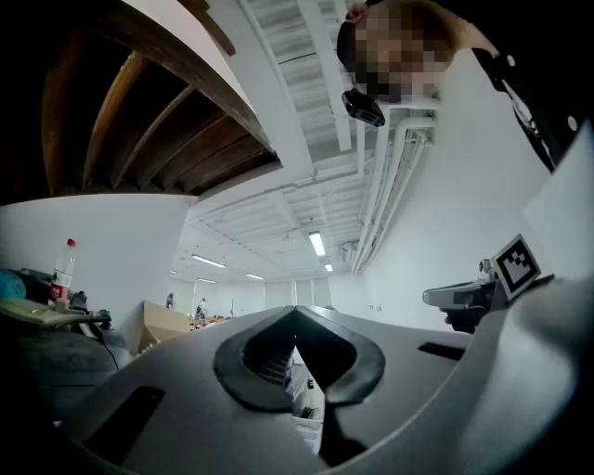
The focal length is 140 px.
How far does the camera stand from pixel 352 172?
1.230 m

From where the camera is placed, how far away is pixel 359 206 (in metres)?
2.180

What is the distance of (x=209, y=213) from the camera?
1.790 metres

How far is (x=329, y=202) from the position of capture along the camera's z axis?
207.4cm

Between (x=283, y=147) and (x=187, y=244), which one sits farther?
(x=187, y=244)

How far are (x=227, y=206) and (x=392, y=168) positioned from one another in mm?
1884

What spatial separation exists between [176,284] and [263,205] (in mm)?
5333

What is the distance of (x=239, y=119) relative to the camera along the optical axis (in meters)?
0.606

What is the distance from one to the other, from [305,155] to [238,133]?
1.908 feet

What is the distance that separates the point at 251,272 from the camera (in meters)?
4.799

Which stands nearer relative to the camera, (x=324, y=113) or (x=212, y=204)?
(x=324, y=113)

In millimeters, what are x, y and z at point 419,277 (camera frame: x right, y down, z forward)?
(1722, 561, 1494)

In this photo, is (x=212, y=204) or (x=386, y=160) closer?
(x=386, y=160)

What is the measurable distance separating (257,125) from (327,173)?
2.723 feet

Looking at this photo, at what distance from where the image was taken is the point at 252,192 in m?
1.517

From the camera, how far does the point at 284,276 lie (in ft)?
16.476

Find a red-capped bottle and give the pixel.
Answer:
[62, 275]

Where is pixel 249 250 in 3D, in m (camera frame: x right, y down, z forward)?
(-1.142, 0.360, 3.483)
